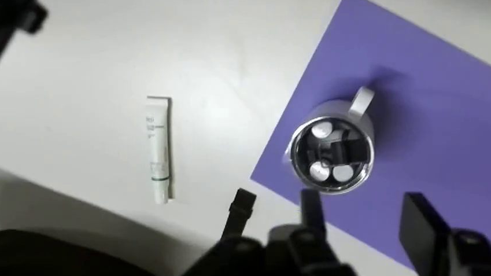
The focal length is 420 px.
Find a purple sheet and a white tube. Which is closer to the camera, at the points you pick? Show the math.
Purple sheet: at (483, 144), depth ≈ 49.1 cm
White tube: at (157, 103), depth ≈ 54.7 cm
Compare the depths: 49.1 < 54.7
Answer: purple sheet
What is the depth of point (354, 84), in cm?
49.9
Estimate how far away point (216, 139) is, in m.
0.555
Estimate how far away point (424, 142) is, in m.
0.503
